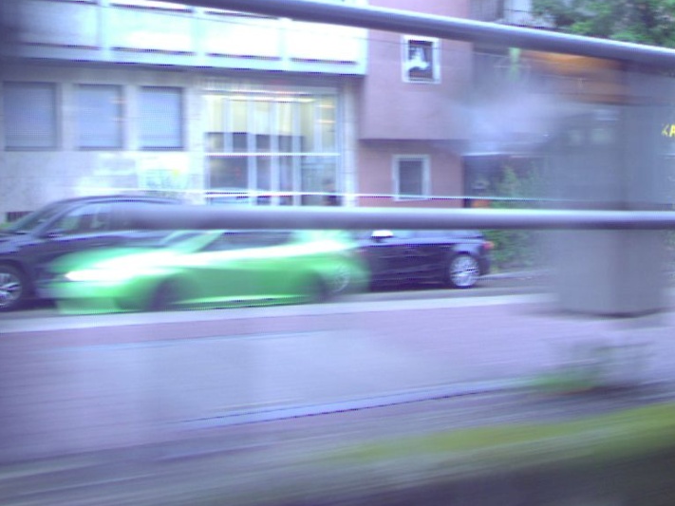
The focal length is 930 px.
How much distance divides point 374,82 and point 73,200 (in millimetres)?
22982

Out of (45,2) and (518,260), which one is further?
(518,260)

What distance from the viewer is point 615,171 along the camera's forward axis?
2.51 m

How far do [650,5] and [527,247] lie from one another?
2361 cm

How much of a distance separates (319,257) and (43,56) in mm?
11122

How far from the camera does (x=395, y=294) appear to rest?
4.66 m

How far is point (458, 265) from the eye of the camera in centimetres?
1799

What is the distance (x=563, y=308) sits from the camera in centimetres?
258

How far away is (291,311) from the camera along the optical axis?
405cm

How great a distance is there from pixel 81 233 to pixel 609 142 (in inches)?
59.1

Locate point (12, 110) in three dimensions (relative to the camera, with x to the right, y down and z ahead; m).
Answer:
(-0.61, -0.26, 1.74)

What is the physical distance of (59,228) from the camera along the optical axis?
5.14 ft

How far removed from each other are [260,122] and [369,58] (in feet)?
74.6

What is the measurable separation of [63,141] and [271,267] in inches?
419

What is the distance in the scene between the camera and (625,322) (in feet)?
8.42

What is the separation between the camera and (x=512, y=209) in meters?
2.30

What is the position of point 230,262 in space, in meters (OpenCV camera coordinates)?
(-1.39, 0.11, 12.03)

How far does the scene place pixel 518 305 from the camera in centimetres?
268

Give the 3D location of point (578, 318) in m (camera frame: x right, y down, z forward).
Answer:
(0.65, 0.17, 2.58)
